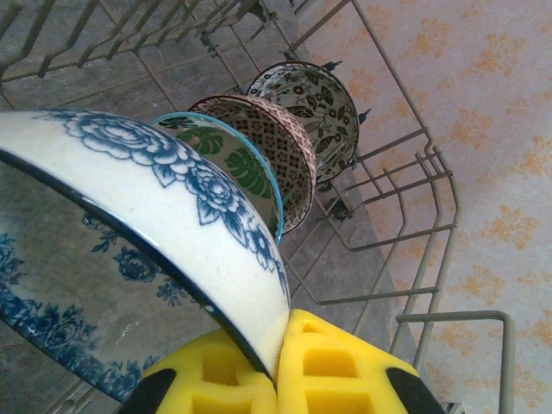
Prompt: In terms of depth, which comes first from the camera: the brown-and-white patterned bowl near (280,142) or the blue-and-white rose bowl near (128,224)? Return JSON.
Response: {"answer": "blue-and-white rose bowl"}

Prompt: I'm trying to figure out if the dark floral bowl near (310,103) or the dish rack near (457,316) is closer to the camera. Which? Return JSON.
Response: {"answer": "dish rack"}

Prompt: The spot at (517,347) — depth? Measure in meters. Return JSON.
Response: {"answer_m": 0.459}

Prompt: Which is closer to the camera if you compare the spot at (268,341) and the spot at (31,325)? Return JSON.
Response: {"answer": "spot at (268,341)"}

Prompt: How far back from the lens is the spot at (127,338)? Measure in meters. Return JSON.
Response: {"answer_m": 0.138}

